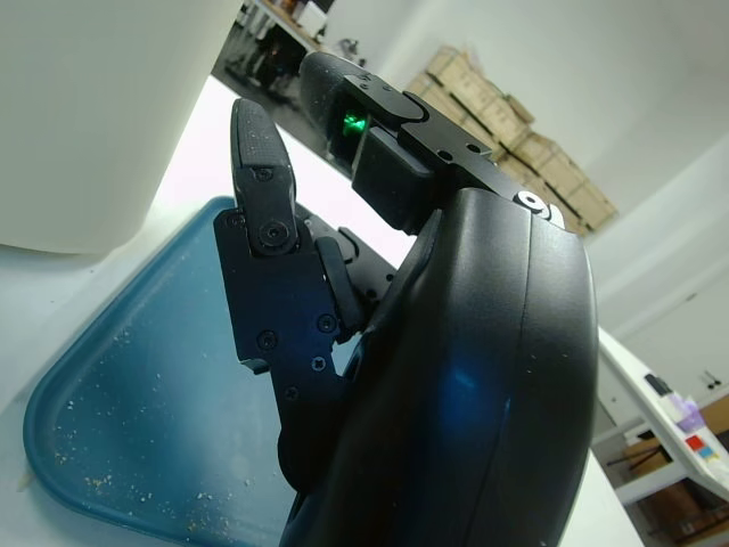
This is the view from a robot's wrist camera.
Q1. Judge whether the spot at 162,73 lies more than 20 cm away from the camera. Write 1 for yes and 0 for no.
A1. 0

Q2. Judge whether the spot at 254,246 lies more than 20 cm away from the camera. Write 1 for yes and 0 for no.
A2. 0

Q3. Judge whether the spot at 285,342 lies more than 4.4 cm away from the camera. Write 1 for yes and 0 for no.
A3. 1

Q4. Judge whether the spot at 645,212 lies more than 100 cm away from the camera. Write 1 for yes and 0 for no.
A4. 1

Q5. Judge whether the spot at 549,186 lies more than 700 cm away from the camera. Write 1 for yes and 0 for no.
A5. 0

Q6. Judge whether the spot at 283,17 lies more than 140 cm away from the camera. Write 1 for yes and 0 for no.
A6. 1

